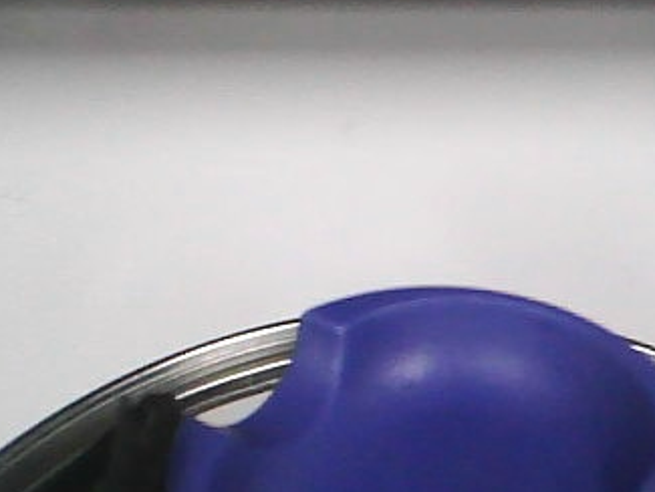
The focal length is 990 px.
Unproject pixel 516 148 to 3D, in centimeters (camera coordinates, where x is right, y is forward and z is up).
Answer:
(7.5, 39.0, 3.9)

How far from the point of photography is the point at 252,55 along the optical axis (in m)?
0.37

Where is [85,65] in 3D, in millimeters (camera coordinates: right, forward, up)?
(-87, 370, 65)

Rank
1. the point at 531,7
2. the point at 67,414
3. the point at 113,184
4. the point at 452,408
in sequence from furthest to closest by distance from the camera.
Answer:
the point at 113,184, the point at 531,7, the point at 67,414, the point at 452,408

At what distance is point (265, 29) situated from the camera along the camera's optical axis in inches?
14.41

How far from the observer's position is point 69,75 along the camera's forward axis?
37.1 centimetres

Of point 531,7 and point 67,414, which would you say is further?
point 531,7

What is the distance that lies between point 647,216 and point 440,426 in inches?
12.10

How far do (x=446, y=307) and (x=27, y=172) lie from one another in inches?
11.37

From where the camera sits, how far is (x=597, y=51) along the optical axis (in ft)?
1.23

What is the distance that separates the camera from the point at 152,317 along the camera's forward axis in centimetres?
41.5

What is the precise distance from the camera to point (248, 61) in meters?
0.37

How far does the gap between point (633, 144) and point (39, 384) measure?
0.26 metres

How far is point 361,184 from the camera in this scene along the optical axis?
0.39m

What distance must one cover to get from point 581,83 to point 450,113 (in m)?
0.05

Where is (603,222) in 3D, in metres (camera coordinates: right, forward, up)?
(0.115, 0.406, 0.009)

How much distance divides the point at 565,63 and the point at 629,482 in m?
0.29

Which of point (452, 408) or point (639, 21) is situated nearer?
point (452, 408)

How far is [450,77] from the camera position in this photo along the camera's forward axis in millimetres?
376

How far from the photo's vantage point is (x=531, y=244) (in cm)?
40.9

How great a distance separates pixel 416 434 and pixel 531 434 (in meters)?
0.01

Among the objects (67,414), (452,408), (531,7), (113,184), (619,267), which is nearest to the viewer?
(452,408)
